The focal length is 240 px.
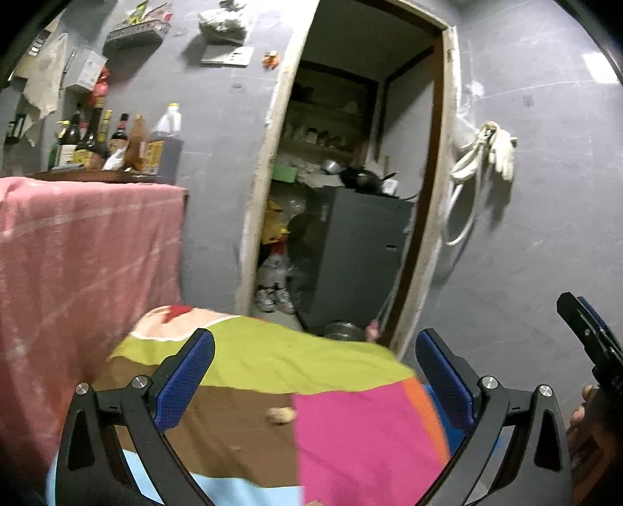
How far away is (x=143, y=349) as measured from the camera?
0.277 meters

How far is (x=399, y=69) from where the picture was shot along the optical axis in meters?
1.405

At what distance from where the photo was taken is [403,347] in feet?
3.344

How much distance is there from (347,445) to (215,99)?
89.9cm

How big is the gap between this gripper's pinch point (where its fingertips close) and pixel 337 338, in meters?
1.124

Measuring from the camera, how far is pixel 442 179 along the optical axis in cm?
84.1

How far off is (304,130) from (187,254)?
5.310ft

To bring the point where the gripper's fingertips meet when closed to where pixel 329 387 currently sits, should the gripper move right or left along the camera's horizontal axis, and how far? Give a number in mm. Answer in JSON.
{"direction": "right", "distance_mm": 25}

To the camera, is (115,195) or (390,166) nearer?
(115,195)

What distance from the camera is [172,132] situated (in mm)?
488

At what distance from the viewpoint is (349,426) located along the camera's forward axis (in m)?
0.242

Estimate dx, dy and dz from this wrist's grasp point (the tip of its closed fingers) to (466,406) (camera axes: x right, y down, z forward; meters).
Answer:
(0.052, 0.014, -0.074)

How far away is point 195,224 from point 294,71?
638 millimetres

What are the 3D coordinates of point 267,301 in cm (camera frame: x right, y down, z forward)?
(-30.5, 26.1, 158.5)

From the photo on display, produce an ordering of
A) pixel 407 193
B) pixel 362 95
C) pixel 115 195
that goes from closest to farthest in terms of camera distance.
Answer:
pixel 115 195 < pixel 407 193 < pixel 362 95

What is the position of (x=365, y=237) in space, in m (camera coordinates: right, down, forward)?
(0.274, -0.132, 1.230)

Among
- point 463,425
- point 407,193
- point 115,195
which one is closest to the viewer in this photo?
point 463,425

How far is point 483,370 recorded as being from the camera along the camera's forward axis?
0.644 meters

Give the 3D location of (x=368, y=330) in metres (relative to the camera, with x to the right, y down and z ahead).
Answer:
(0.289, 0.353, 1.180)

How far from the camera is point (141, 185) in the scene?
0.356 m

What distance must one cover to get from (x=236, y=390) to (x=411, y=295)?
35.09 inches

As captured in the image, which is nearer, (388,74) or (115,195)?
(115,195)

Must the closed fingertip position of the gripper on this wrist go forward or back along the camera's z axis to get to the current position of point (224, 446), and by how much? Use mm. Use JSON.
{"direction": "forward", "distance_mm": 48}

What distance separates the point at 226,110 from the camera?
0.612 metres

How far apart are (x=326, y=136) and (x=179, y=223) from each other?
67.37 inches

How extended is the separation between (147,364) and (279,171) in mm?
1748

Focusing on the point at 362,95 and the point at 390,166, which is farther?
the point at 362,95
